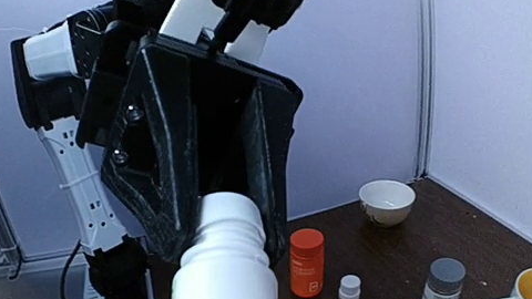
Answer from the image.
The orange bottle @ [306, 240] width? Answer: 0.052 m
